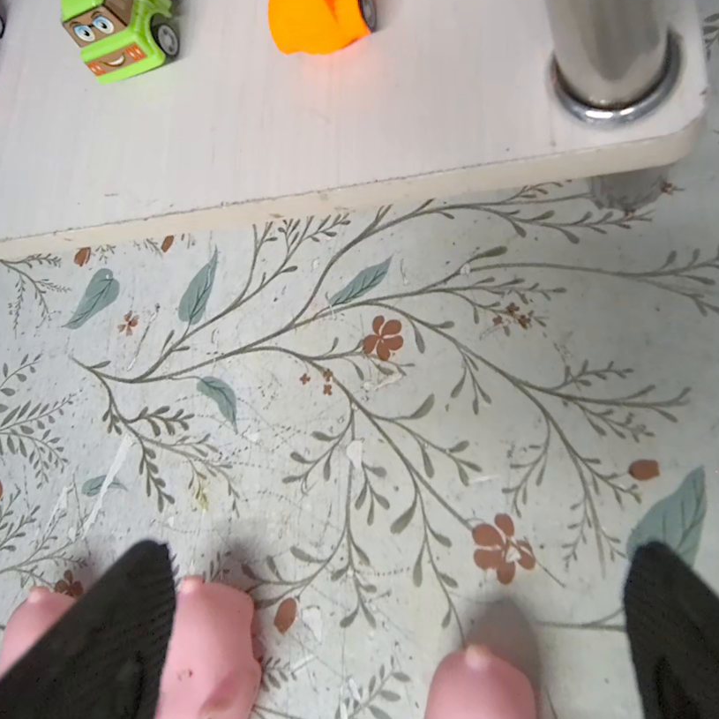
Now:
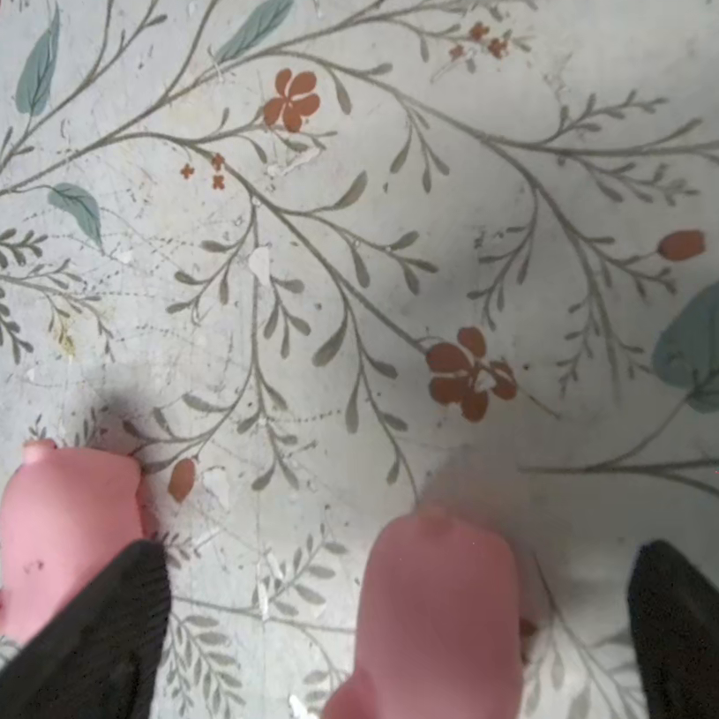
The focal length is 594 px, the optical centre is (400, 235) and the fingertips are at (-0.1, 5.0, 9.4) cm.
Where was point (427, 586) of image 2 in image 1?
[472, 703]
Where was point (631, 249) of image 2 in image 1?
[611, 468]
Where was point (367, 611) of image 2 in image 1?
out of view
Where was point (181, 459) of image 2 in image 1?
[286, 598]
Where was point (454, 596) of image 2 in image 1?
[492, 712]
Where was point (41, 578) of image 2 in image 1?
[190, 684]
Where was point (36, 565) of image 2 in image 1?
[187, 674]
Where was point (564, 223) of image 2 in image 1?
[567, 446]
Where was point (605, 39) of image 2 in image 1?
[594, 325]
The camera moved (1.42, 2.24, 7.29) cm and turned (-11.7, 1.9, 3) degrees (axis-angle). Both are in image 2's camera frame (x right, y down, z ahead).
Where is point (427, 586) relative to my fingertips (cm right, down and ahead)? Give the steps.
Match in image 1: (472, 703)
Lens distortion: small, but non-square pixels can throw off triangulation
Estimated depth ≈ 10.3 cm
Right of the camera ≈ 0.5 cm
Down from the camera ≈ 5.7 cm
Offset = (right, down, depth) - fingertips = (0.5, 5.7, 10.3) - (-0.1, 5.0, 9.4) = (0.6, 0.7, 0.9) cm
Would closing now pinch that exact spot? yes
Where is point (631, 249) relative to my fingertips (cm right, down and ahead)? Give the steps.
Match in image 1: (611, 468)
Lens distortion: small, but non-square pixels can throw off triangulation
Estimated depth ≈ 11.8 cm
Right of the camera = (x - centre x) * depth / focal length = (631 - 400) * 11.8 / 594 = 4.6 cm
Down from the camera = (y - centre y) * depth / focal length = (249 - 235) * 11.8 / 594 = 0.3 cm
Offset = (right, down, depth) - fingertips = (4.6, 0.3, 11.8) - (-0.1, 5.0, 9.4) = (4.7, -4.7, 2.4) cm
Would closing now pinch that exact spot? no
